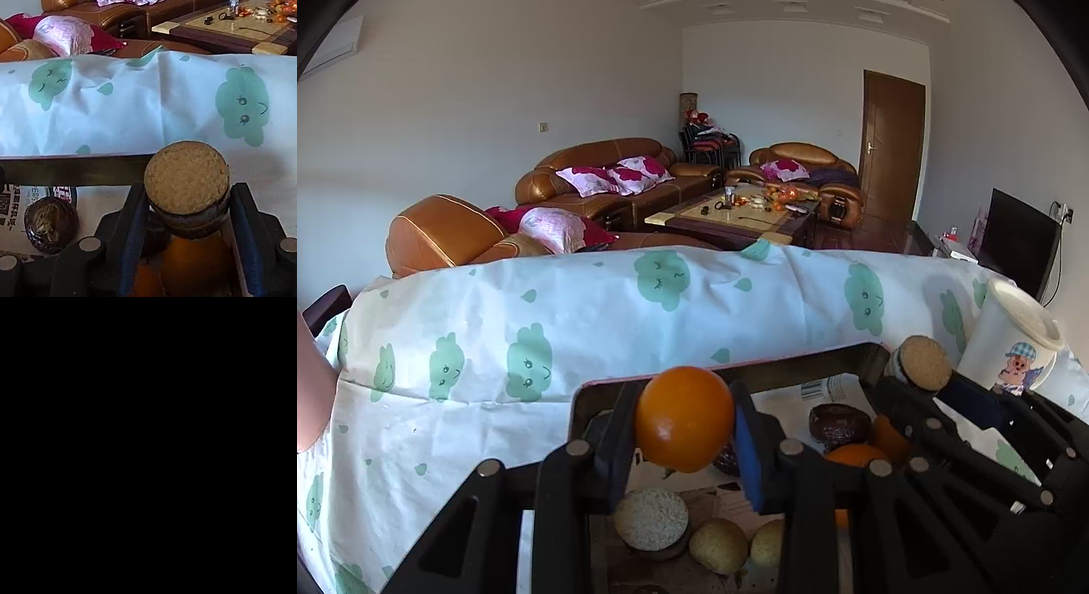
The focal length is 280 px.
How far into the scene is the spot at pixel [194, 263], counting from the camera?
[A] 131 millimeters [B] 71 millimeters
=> [A] 131 millimeters
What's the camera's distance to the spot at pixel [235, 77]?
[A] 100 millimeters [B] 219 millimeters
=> [B] 219 millimeters
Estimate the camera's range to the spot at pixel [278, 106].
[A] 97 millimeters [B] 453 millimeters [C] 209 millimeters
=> [C] 209 millimeters
